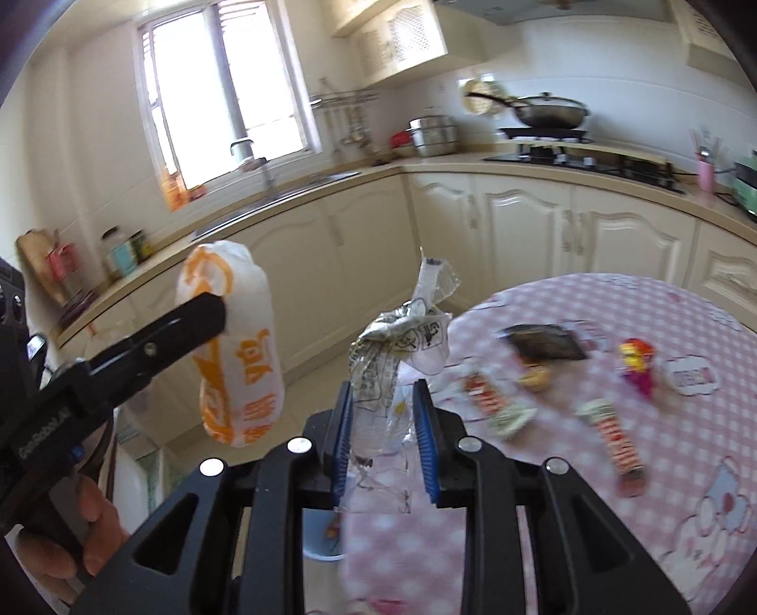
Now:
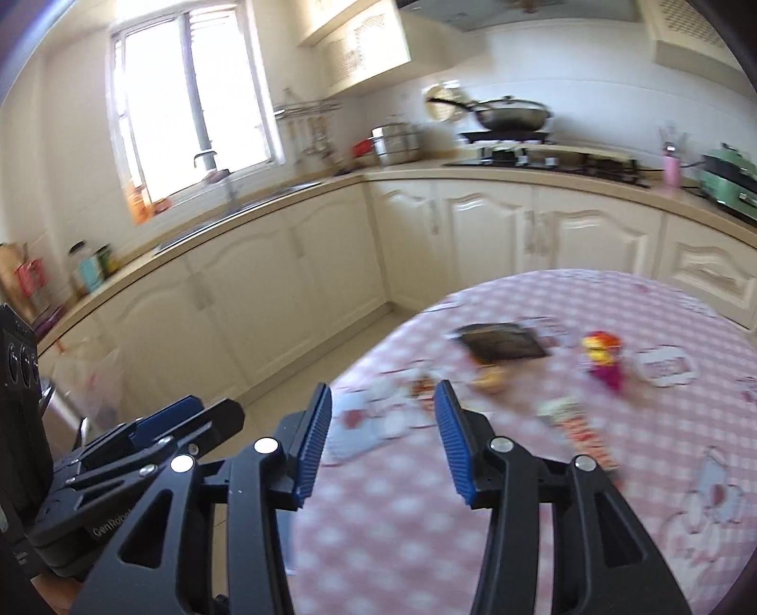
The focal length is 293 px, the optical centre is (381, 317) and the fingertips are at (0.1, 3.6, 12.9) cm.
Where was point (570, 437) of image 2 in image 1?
[604, 436]
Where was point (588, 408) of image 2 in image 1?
[620, 410]
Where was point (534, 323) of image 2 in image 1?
[575, 326]
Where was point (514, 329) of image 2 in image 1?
[557, 332]
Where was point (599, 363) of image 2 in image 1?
[633, 368]
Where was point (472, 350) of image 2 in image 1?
[519, 349]
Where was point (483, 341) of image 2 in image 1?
[529, 341]
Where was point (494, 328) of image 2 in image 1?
[539, 329]
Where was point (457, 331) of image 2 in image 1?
[505, 331]
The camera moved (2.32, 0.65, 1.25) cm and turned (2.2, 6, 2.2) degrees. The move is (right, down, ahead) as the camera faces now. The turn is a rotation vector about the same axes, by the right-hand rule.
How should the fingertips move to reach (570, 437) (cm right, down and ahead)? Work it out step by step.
Same point in image 1: (604, 436)
Lens distortion: too large to triangulate
Depth: about 17.0 cm
Right of the camera: about 14.0 cm
Down from the camera: about 8.9 cm
From the fingertips = (right, down, depth) - fingertips = (14.0, 8.9, 17.0) - (0.1, 3.6, 12.9) = (13.9, 5.3, 4.1) cm
Between the fingers? no
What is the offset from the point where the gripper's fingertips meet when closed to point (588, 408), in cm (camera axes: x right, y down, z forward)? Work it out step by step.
Same point in image 1: (620, 410)
Lens distortion: too large to triangulate
Depth: about 18.5 cm
Right of the camera: about 16.8 cm
Down from the camera: about 7.4 cm
From the fingertips = (right, down, depth) - fingertips = (16.8, 7.4, 18.5) - (0.1, 3.6, 12.9) = (16.7, 3.8, 5.6) cm
Between the fingers? no
